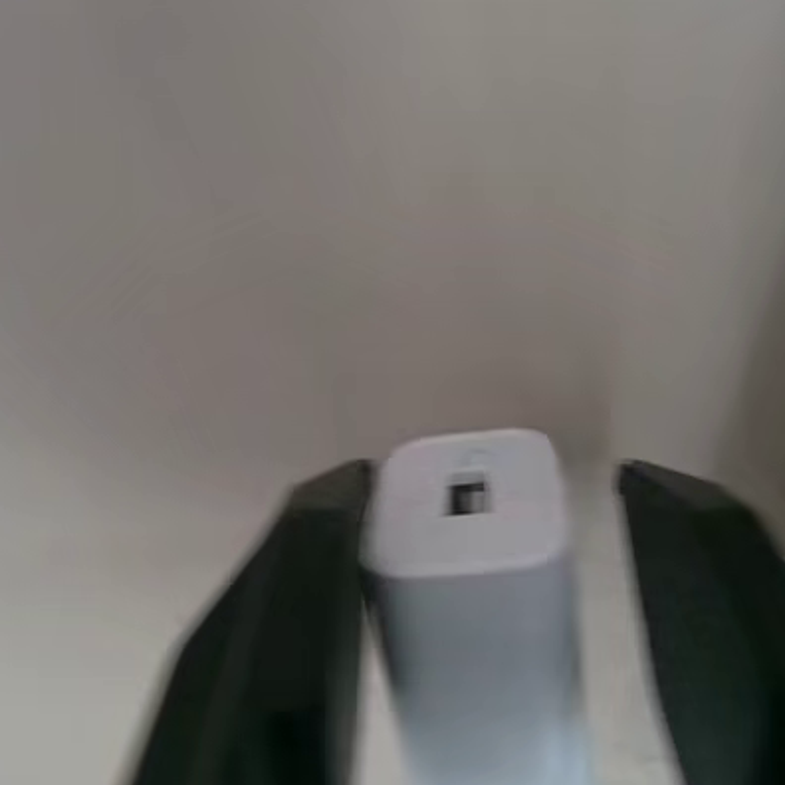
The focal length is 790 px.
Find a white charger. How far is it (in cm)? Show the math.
Location: (476, 603)
Endpoints: (387, 674), (579, 656)
Apparent span = √((579 − 387)² + (674 − 656)²) = 193 px
True span ≈ 2.2 cm
Depth = focal length × true span ÷ apparent span = 790 × 2.2 ÷ 193 = 9.0 cm
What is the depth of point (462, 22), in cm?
9.1
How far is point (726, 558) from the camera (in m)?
0.076
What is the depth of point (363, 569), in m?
0.087
